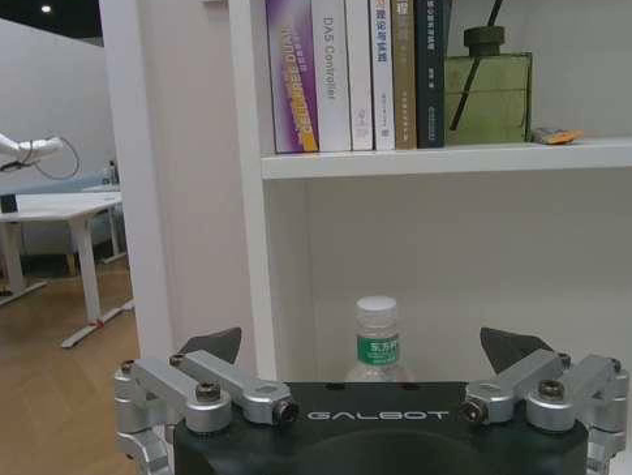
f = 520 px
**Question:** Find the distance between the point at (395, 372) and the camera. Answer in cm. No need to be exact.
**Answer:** around 48 centimeters

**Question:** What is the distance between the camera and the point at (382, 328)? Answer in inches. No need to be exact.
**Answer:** around 19 inches

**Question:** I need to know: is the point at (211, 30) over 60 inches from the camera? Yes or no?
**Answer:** no

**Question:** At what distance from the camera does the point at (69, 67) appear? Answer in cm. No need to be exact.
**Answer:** around 483 centimeters

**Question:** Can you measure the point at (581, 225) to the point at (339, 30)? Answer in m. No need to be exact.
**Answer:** around 0.41 meters

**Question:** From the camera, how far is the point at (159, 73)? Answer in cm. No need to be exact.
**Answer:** around 69 centimeters

